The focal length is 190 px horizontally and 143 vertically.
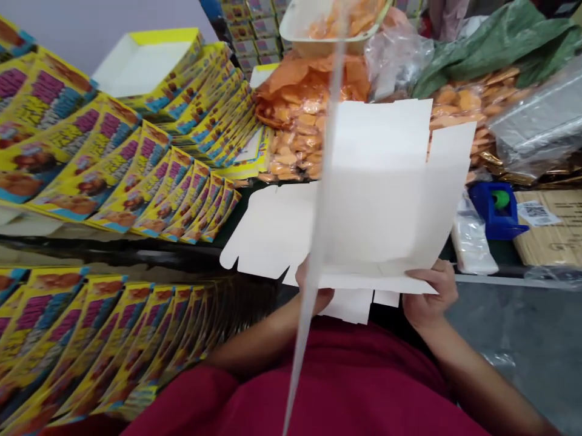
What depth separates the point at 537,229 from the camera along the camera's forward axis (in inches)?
12.69

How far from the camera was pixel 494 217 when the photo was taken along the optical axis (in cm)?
33.2

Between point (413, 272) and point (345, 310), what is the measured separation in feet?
0.661

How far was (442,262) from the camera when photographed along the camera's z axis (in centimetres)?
22.5

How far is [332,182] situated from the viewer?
0.303 m

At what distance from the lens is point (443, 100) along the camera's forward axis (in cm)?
42.9

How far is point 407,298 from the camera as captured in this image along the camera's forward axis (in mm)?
248

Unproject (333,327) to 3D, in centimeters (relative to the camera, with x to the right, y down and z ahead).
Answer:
(8.2, 27.5, 36.1)

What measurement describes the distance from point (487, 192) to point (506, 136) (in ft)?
0.558

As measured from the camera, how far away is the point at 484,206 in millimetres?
355

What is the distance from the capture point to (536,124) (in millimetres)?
309

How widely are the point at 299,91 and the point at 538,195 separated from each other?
0.695m

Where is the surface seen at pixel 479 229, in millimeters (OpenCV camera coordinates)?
(384, 30, 342)

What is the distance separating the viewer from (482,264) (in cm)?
31.9

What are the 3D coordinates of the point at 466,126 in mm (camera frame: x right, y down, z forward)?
(194, -135, 185)
